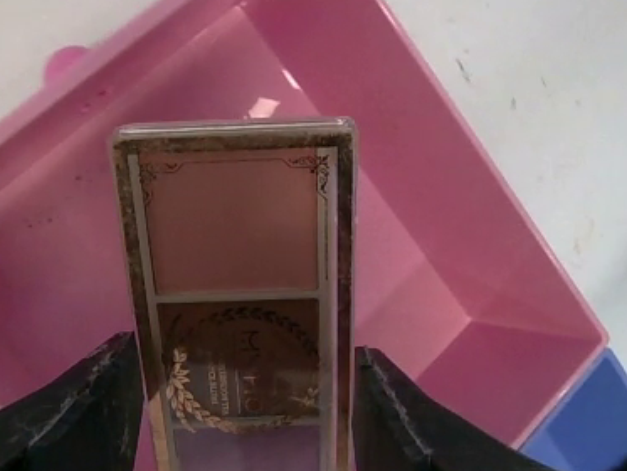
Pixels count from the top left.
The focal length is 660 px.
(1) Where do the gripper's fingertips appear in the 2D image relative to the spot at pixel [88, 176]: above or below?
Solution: Below.
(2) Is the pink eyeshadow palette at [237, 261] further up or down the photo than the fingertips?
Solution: Up.
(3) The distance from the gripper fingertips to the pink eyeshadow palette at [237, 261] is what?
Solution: 0.028 metres.
